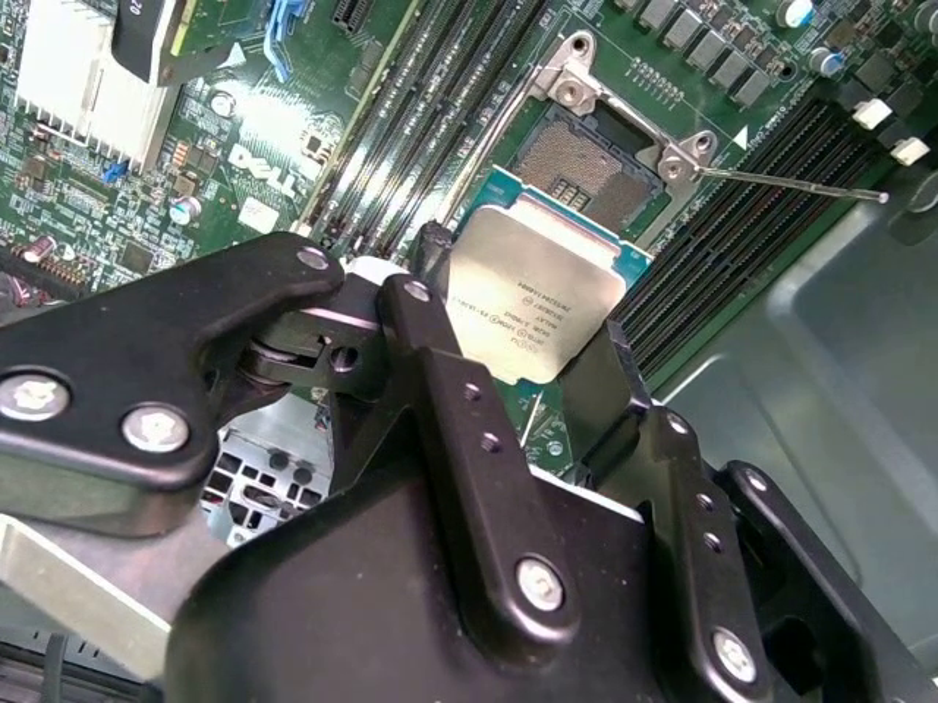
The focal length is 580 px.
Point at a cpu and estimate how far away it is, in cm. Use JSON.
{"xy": [535, 300], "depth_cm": 14.7}
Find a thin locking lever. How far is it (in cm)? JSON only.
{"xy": [790, 183], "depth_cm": 20.5}
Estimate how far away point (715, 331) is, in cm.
24.8
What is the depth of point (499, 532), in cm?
6.5
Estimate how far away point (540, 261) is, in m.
0.140
